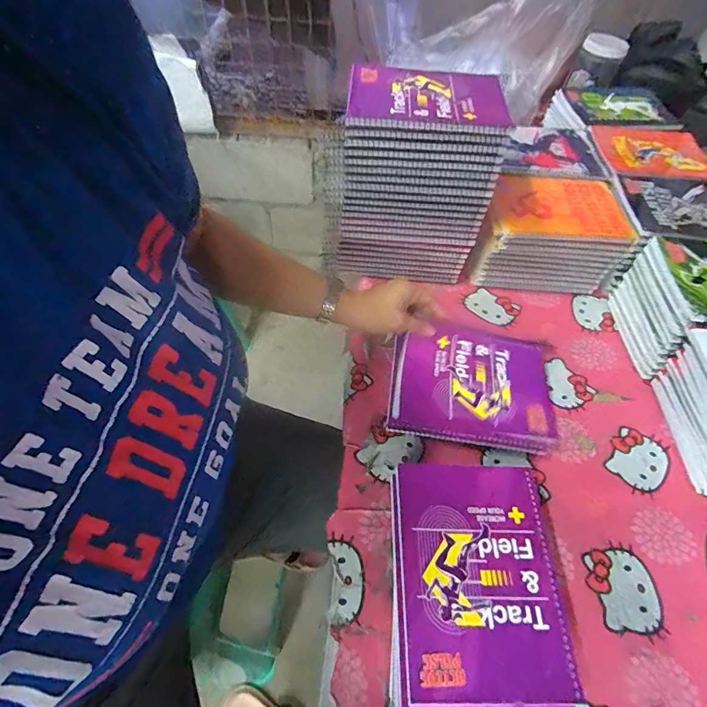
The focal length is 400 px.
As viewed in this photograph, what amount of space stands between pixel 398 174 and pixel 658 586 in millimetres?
566

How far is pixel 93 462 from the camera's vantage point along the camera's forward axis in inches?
8.06

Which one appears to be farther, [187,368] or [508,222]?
[508,222]

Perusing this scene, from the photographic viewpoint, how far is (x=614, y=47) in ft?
2.985

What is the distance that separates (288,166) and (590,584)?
52.83 inches

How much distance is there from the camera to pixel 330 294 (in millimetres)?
496

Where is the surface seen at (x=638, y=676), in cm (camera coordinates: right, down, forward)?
(27.7, 31.4, 39.0)

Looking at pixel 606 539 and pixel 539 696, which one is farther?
pixel 606 539

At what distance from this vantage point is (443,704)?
0.327 meters

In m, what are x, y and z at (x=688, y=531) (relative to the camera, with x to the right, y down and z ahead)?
(0.389, 0.206, 0.465)

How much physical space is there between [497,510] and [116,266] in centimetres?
39.8

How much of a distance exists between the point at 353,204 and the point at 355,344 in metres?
0.199

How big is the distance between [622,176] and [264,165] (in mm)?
1073

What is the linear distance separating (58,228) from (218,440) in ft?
0.533

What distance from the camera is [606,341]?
0.622 m

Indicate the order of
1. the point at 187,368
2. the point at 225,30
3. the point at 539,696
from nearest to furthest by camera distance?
1. the point at 187,368
2. the point at 539,696
3. the point at 225,30

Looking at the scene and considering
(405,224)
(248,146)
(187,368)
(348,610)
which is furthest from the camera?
(248,146)

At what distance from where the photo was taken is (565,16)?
0.835m

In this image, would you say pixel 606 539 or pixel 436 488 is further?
pixel 606 539

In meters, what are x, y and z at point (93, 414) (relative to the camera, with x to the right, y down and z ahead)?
(-0.134, 0.031, 0.207)

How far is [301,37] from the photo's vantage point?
1.060 m

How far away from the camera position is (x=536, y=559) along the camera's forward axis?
1.275 feet

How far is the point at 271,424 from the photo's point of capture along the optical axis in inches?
22.95
